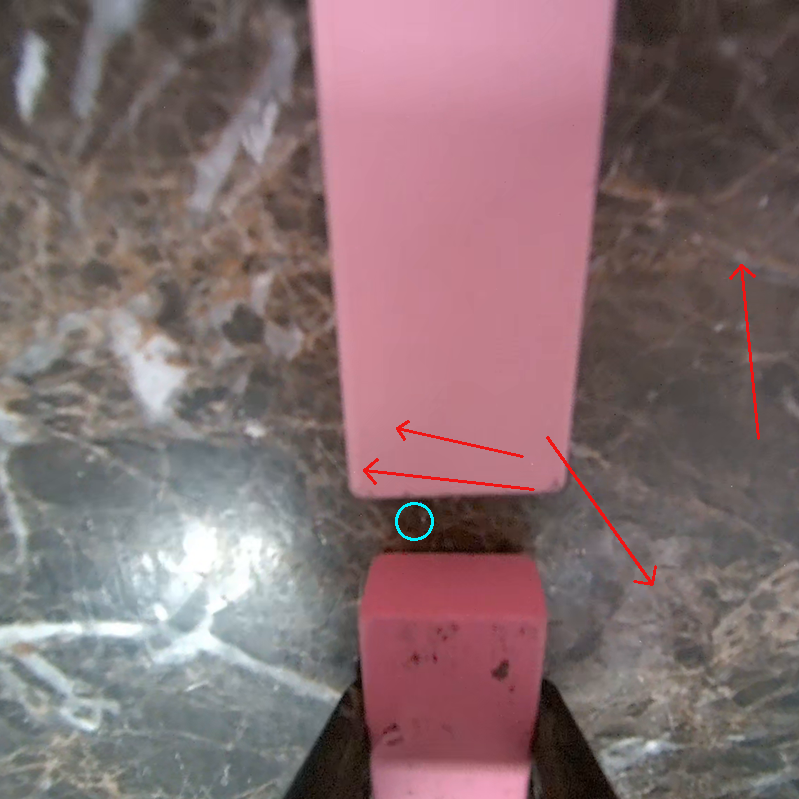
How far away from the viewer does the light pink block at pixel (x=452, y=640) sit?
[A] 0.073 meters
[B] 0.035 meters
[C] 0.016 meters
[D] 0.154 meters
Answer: [A] 0.073 meters
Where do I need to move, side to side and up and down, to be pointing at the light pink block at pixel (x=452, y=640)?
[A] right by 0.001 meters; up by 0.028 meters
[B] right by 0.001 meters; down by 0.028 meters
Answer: [A] right by 0.001 meters; up by 0.028 meters
